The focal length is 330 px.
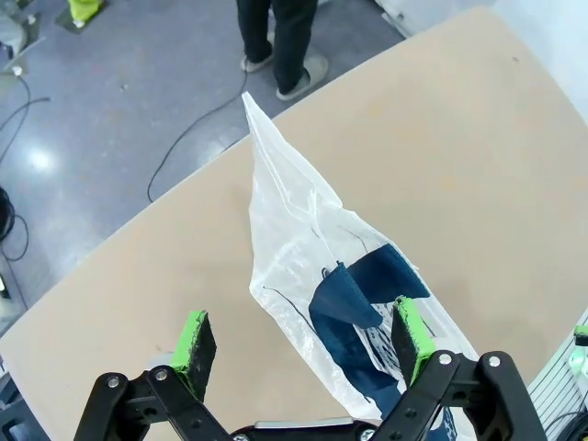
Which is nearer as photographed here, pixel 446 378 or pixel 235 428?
pixel 446 378

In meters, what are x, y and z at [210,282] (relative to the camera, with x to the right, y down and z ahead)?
(-0.109, 0.076, 0.426)

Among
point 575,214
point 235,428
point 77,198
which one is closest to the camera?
point 235,428

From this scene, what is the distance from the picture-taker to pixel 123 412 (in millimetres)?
83

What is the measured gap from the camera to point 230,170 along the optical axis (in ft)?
1.470

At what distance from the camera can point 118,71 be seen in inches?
57.17

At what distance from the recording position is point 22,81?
1.461m

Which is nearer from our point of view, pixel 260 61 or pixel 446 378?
pixel 446 378

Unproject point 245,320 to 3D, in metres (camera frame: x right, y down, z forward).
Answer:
(-0.062, 0.124, 0.419)

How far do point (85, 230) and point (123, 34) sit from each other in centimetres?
111.6

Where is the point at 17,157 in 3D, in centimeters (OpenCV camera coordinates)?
(-154.7, -37.8, 138.5)

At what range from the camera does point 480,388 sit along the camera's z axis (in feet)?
0.276

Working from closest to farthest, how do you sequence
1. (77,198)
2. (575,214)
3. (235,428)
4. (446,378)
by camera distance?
(446,378) < (235,428) < (575,214) < (77,198)

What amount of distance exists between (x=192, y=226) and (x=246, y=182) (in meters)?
0.095

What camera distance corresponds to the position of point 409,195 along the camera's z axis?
450 mm

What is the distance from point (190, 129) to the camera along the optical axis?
139.7cm

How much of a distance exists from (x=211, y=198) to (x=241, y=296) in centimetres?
13.6

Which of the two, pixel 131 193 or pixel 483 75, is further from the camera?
pixel 131 193

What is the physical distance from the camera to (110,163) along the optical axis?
1372 millimetres

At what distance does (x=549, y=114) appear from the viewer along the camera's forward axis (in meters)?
0.487

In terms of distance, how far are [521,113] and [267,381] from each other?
61.2 cm

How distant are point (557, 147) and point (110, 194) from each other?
5.205ft

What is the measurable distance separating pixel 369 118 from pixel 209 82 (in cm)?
121.0
